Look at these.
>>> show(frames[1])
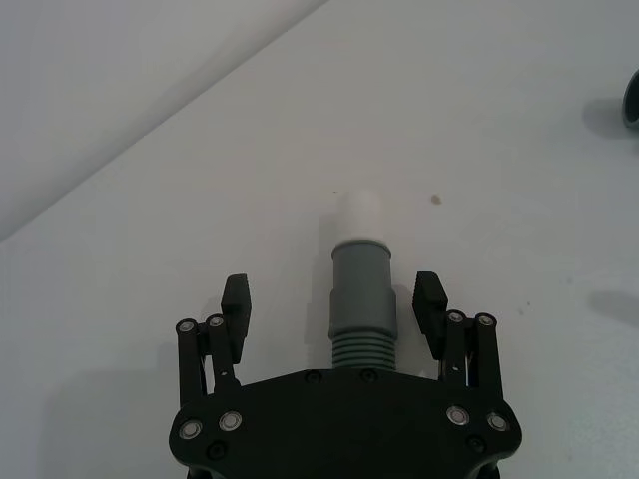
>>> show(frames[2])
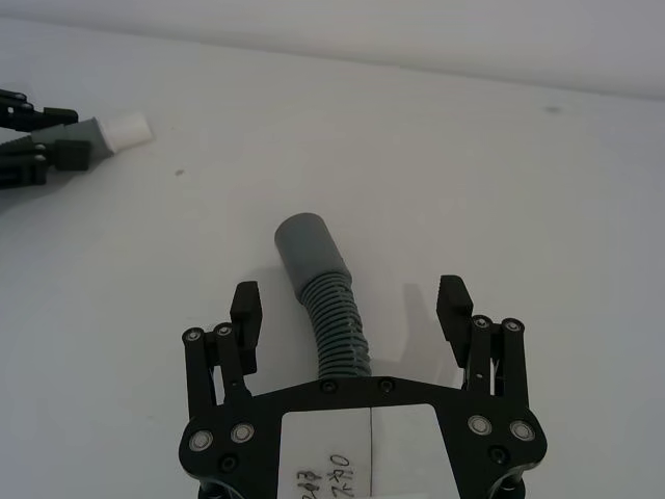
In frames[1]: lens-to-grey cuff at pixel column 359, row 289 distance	16.0 centimetres.
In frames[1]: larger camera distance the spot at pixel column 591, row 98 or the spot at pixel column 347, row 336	The spot at pixel column 591, row 98.
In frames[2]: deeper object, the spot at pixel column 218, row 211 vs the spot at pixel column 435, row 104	The spot at pixel column 435, row 104.
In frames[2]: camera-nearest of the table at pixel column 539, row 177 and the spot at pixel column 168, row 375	The spot at pixel column 168, row 375.
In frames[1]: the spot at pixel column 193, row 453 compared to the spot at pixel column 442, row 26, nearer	The spot at pixel column 193, row 453.
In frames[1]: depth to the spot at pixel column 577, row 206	19.2 centimetres.
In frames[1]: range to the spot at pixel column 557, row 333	16.2 centimetres.
